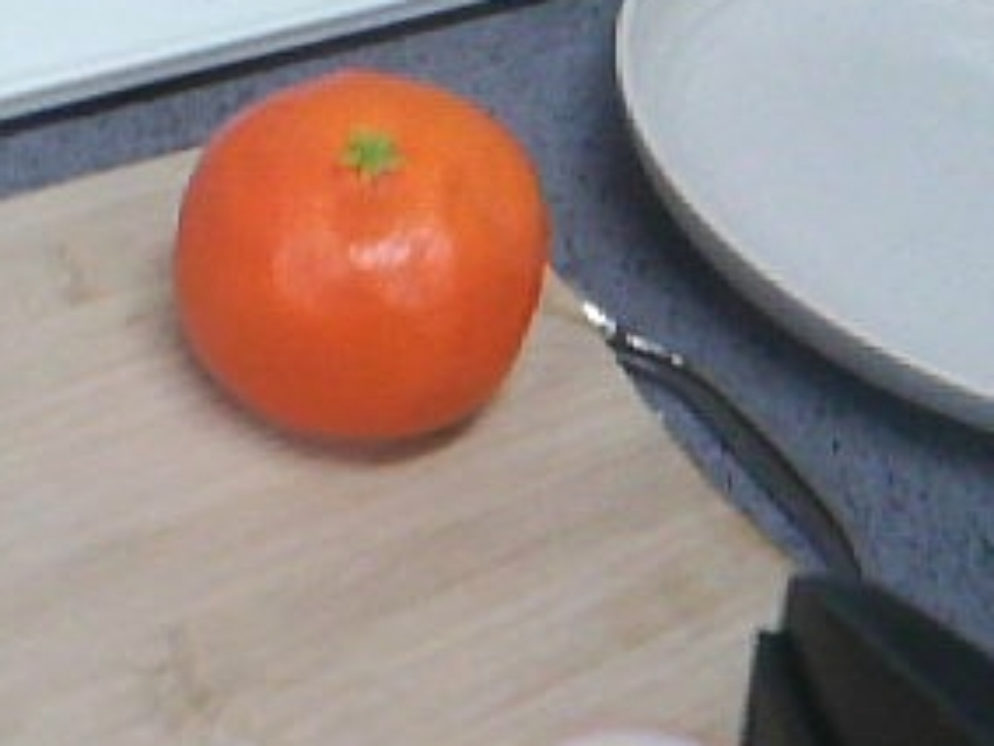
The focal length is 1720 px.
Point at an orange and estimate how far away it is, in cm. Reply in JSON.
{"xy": [362, 215], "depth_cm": 30.5}
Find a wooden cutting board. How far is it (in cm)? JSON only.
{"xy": [169, 695], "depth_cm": 29.1}
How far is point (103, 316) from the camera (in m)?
0.35
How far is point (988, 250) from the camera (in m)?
0.42
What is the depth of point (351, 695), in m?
0.30
